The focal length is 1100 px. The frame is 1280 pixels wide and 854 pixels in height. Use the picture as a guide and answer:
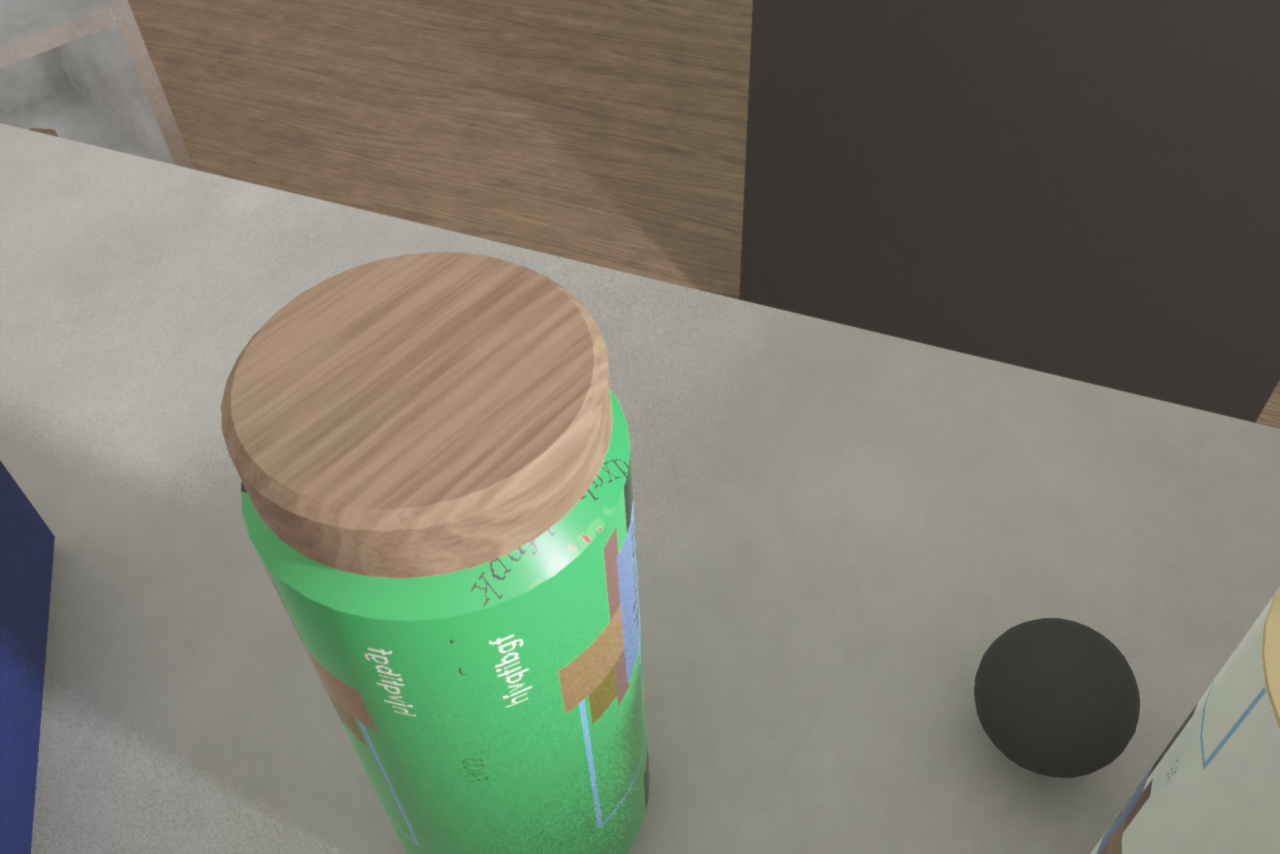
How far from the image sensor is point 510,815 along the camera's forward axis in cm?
20.8

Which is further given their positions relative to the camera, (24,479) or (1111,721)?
(24,479)

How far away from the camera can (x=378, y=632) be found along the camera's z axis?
160 millimetres

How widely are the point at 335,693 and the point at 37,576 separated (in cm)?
16.6

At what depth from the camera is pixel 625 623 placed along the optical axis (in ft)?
0.638

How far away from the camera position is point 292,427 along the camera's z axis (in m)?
0.155

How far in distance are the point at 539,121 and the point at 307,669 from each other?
179.8 centimetres

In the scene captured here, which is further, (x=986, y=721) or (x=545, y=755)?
(x=986, y=721)

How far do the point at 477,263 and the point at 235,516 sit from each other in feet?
0.627

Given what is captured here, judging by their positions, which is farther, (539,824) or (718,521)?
(718,521)

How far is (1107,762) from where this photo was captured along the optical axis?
0.834ft

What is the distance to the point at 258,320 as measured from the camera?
1.290 feet

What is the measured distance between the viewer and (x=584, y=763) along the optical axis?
207mm

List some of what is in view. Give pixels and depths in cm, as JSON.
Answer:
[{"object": "ball", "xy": [1057, 697], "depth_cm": 24.8}]

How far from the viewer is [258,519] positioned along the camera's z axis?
0.167 metres

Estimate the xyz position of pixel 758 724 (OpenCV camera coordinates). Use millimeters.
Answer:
(30, 76, 283)

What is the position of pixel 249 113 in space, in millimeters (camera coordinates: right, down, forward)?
(-719, -577, 2034)

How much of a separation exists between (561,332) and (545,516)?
0.095ft
